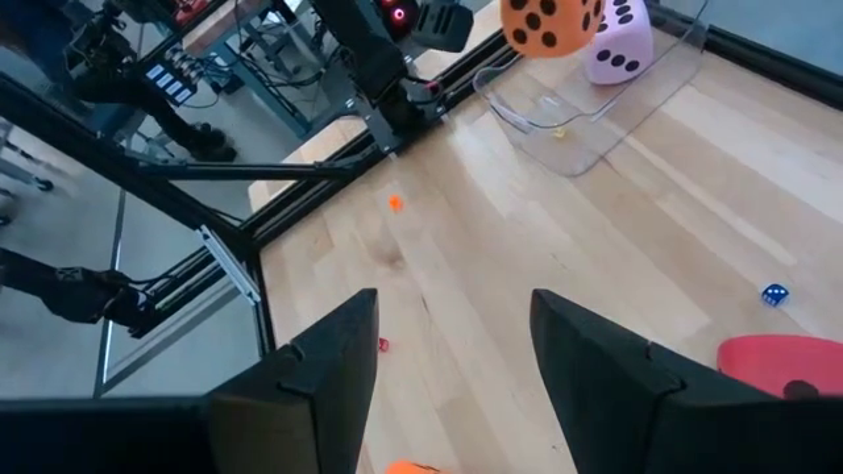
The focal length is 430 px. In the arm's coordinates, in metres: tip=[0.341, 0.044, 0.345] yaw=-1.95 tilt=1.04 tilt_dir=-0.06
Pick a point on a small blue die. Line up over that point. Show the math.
Small blue die: pixel (773, 294)
Going straight down, the gripper lands at: (627, 463)
Offset right in the picture: about 0.154 m
Offset up in the picture: about 0.124 m
Picture right, in the arm's axes = (cos(yaw), sin(yaw)) = (cos(-1.95), sin(-1.95)) = (-0.370, -0.929)
Picture up, in the arm's axes = (-sin(yaw), cos(yaw)) = (0.929, -0.370)
Move = offset right * picture right + offset up * picture up = 0.154 * (-0.370, -0.929) + 0.124 * (0.929, -0.370) = (0.058, -0.189) m
New position = tip + move = (0.341, 0.044) + (0.058, -0.189) = (0.399, -0.145) m
Length of the move = sqrt(0.058^2 + (-0.189)^2) = 0.198 m
Lined up already (within 0.02 m)? 0.198 >= 0.02, so no
